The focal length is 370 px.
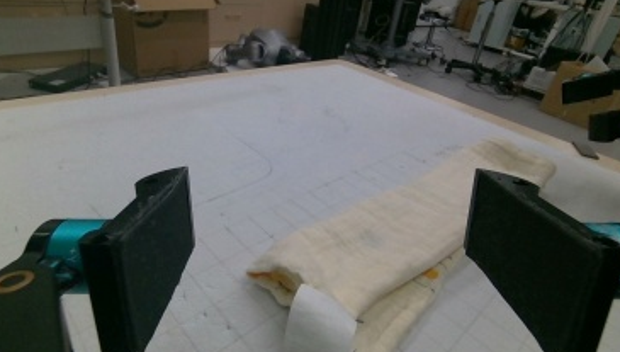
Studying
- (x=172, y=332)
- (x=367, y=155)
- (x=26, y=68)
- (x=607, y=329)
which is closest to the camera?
(x=172, y=332)

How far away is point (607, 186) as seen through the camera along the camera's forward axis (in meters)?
0.395

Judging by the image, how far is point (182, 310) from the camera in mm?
186

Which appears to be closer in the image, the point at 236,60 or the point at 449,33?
the point at 236,60

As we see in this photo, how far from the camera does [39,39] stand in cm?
150.8

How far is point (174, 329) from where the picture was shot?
0.579ft

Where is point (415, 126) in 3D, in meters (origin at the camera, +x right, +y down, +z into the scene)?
(0.126, -0.059, 0.448)

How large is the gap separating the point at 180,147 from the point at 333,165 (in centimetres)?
13.8

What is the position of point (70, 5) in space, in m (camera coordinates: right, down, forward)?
(-1.336, -0.947, 1.957)

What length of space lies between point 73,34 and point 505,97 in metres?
3.008

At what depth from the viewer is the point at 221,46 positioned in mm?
2900

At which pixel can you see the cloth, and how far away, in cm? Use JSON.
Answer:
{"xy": [393, 230], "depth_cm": 24.1}

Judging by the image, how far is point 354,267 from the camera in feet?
0.687

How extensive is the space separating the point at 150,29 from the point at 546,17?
365.6 centimetres

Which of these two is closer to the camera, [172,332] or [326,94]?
[172,332]

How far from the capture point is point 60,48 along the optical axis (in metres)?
1.581

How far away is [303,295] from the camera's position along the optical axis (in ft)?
0.536

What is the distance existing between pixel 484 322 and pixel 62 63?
2.643 metres
